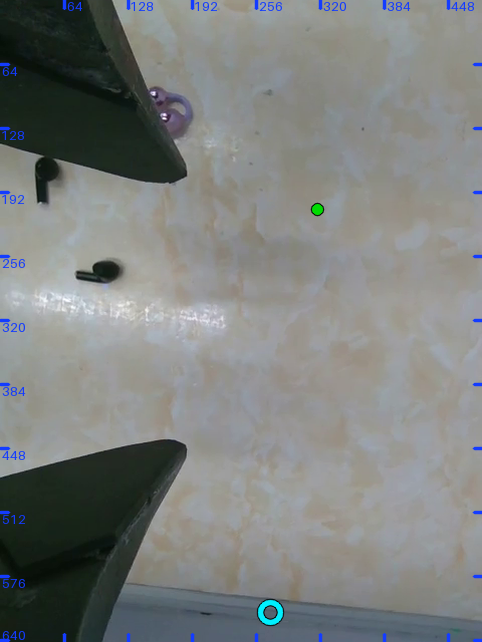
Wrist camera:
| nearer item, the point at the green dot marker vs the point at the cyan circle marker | point at the green dot marker |
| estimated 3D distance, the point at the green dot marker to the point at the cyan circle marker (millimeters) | 321 |
